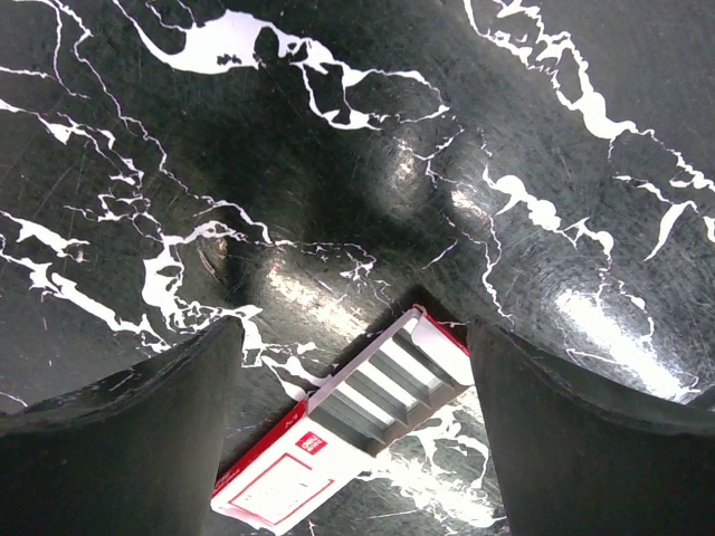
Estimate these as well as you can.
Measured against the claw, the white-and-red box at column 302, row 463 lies left.
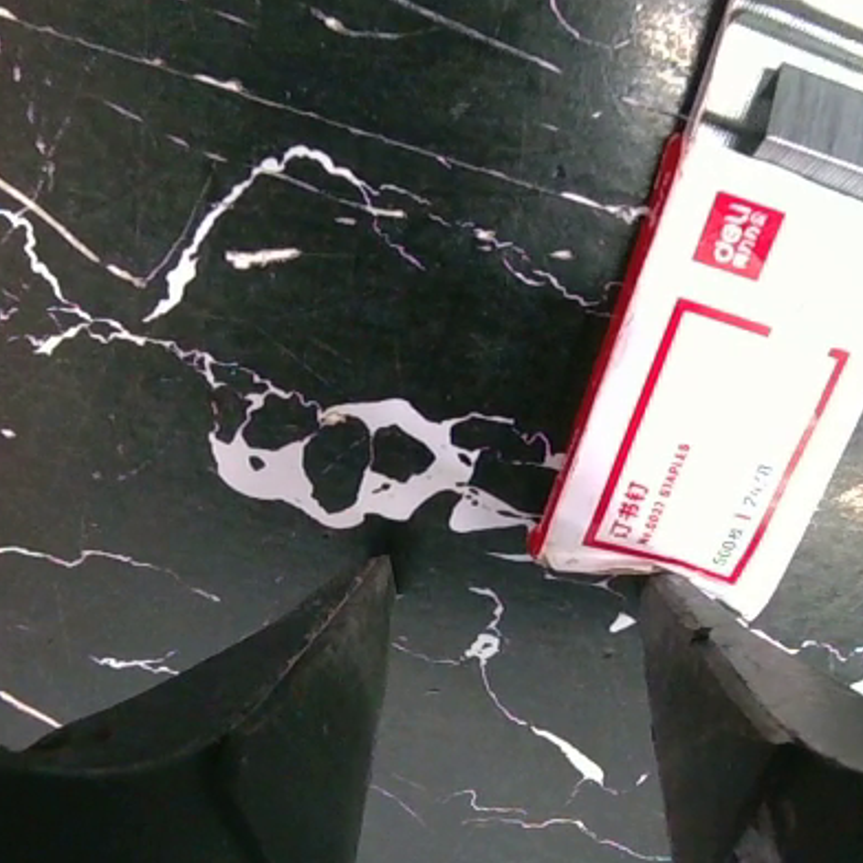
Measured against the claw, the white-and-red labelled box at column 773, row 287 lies right.
